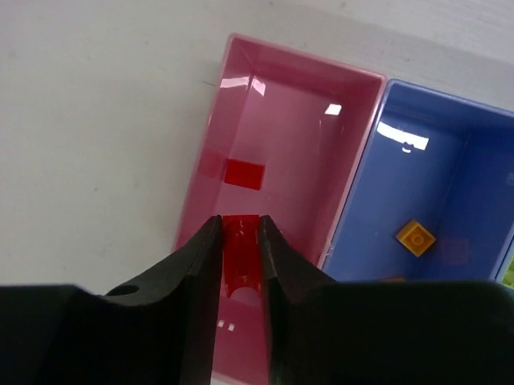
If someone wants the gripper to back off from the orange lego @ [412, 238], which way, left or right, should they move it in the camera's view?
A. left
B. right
A. left
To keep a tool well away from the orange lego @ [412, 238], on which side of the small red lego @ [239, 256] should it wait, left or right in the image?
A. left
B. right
A. left
